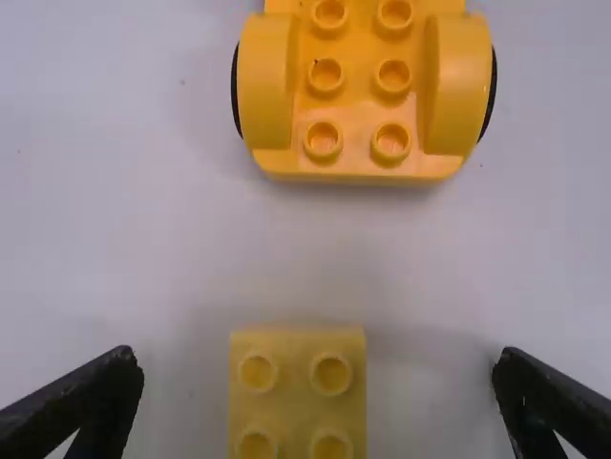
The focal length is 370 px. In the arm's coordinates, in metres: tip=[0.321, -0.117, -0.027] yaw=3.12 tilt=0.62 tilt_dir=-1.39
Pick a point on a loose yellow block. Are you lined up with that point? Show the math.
Loose yellow block: at (299, 402)
Spot straight below the gripper: (315, 368)
Error right in the picture: about -0.002 m
Error up in the picture: about -0.005 m
Picture right, in the arm's axes = (cos(yaw), sin(yaw)) = (cos(3.12), sin(3.12)) = (-1.000, 0.022)
Picture up, in the arm's axes = (-sin(yaw), cos(yaw)) = (-0.022, -1.000)
Move = error right * picture right + error up * picture up = -0.002 * (-1.000, 0.022) + (-0.005) * (-0.022, -1.000) = (0.002, 0.005) m
New position = tip + move = (0.321, -0.117) + (0.002, 0.005) = (0.323, -0.112) m
Distance to move = sqrt(0.002^2 + 0.005^2) = 0.005 m
Lined up (within 0.02 m)? 0.005 < 0.02, so yes
